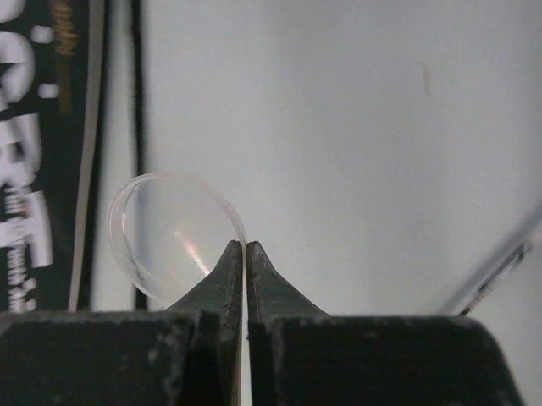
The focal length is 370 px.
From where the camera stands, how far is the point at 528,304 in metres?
0.264

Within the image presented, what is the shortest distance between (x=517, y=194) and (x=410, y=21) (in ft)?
0.488

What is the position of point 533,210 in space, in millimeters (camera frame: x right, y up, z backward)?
(181, -5, -262)

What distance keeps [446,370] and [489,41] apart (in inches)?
11.96

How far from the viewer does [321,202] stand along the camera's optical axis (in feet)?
1.001

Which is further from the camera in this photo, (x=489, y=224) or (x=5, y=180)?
(x=5, y=180)

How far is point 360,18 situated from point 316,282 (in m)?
0.216

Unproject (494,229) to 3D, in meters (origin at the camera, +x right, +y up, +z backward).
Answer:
(0.159, -0.019, -0.269)

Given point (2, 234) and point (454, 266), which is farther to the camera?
point (2, 234)

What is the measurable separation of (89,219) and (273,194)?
0.199 metres

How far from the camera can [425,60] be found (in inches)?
11.03

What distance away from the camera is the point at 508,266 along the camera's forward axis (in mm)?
266

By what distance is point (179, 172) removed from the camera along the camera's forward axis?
0.343 meters

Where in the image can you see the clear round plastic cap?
[173,233]

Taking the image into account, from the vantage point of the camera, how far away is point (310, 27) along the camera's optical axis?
0.305 m

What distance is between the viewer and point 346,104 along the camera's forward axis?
29.7 cm

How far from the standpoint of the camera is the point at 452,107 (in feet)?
0.904
